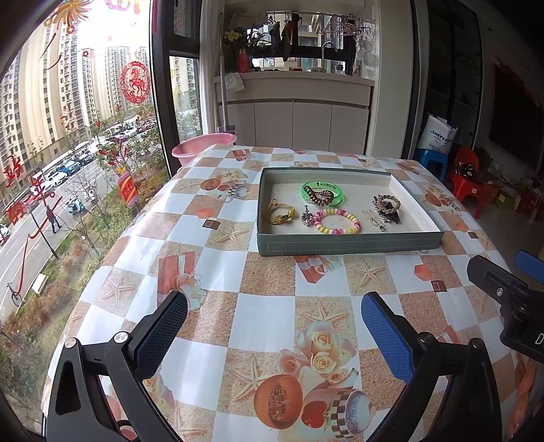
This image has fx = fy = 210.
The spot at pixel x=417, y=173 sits 0.498m from the camera.
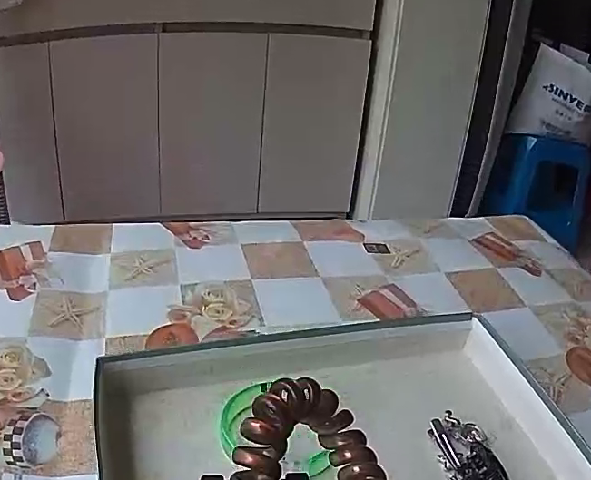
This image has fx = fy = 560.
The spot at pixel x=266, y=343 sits 0.380m from the camera.
